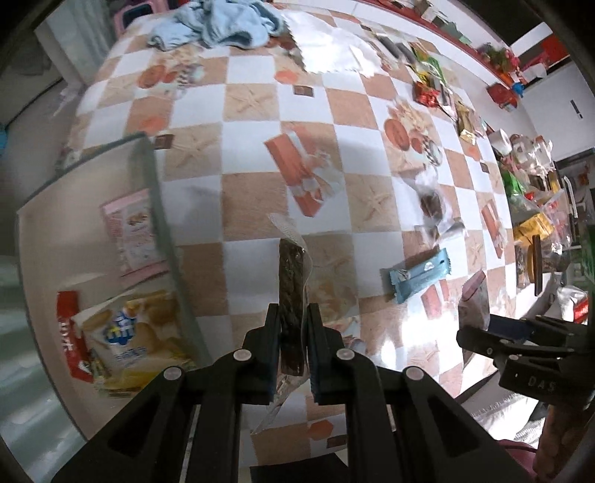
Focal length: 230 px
what is distance of the yellow biscuit bag located at (x=130, y=334) to the camera
Give it in millimetres. Leave out the unit. Answer: 167
So which is further, the pink packet located at (x=132, y=230) or the blue snack packet located at (x=420, y=275)? Answer: blue snack packet
does the camera sit more than 600 mm from the surface at (x=330, y=80) Answer: No
please estimate depth for the surface at (x=325, y=83)
Give it in millimetres. Leave out the unit. Answer: 243
Seen from the camera, which is farther off, the surface at (x=346, y=156) or the surface at (x=124, y=307)? Answer: surface at (x=346, y=156)
The surface at (x=384, y=339) closer than 300 mm to the lens? Answer: Yes
What depth does the camera see the surface at (x=269, y=69) at, in millimetres? Leave out the unit. Answer: 229
The blue snack packet located at (x=420, y=275) and the yellow biscuit bag located at (x=130, y=334): distance, in millimetres? Leave out the unit. Answer: 311
